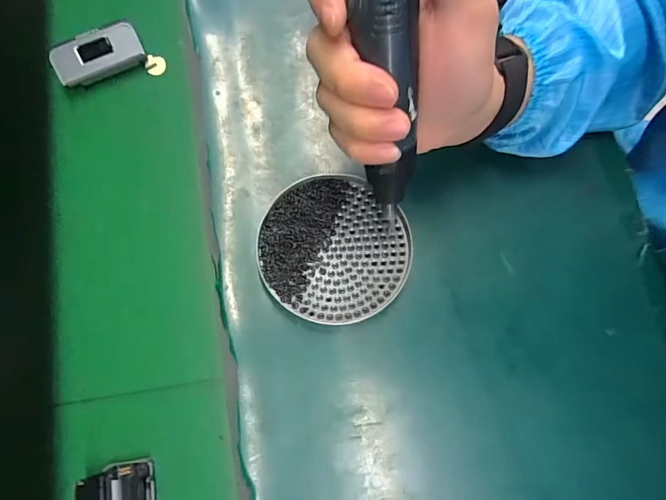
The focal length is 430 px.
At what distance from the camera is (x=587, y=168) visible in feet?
1.225

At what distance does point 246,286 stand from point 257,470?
13.1 centimetres

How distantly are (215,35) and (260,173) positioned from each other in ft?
0.439

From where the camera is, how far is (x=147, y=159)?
0.388 meters

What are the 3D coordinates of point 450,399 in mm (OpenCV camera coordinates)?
(86, 110, 312)

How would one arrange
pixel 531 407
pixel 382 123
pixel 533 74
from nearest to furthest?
pixel 382 123 → pixel 533 74 → pixel 531 407

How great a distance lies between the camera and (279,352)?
12.35 inches

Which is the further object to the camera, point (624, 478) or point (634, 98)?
point (634, 98)

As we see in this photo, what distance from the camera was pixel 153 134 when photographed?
1.259 ft

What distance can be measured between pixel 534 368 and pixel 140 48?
0.413 m

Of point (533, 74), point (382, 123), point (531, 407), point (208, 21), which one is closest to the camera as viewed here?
point (382, 123)

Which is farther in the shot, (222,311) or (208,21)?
(208,21)

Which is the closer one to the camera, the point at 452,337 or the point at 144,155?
the point at 452,337

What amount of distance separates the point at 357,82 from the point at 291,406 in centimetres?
22.0

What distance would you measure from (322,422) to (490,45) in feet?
0.844

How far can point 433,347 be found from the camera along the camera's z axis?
32.2 cm

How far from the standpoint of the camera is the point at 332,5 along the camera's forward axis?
0.649 feet

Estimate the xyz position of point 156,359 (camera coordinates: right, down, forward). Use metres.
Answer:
(-0.160, 0.100, 0.382)

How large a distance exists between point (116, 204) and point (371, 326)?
0.837 feet

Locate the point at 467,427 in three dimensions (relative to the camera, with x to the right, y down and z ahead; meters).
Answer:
(0.097, 0.128, 0.307)

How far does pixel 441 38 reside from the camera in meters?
0.213

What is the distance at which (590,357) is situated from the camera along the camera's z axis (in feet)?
1.060

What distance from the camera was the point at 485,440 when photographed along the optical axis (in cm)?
30.5
